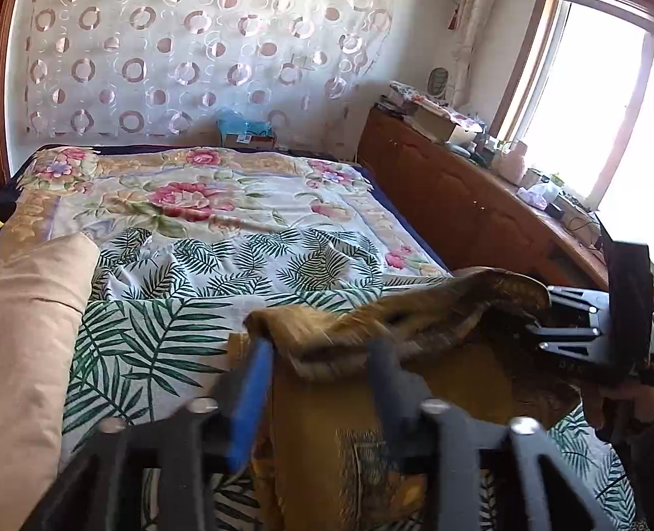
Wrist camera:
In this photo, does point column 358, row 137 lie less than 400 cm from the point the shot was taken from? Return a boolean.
true
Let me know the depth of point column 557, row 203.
It's 127.7 cm away.
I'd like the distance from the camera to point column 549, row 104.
Roughly 132.4 cm from the viewpoint.
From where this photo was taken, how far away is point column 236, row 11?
That's 123.3 cm.
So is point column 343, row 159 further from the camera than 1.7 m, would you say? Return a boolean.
true
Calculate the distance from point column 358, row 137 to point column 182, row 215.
I'd say 167.1 cm.
